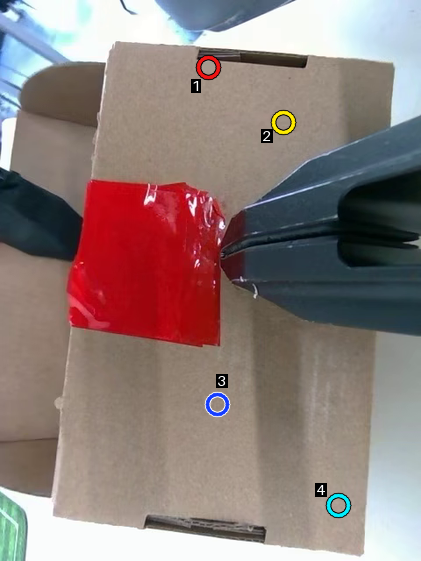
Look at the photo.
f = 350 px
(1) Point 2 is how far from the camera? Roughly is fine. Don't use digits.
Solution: Ten centimetres
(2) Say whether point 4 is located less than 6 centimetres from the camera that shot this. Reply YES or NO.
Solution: NO
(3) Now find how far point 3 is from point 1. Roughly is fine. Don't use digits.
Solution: Ten centimetres
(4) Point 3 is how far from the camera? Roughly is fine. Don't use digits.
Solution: Ten centimetres
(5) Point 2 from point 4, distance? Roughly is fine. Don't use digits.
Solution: Eleven centimetres
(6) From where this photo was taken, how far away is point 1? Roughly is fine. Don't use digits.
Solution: Eleven centimetres
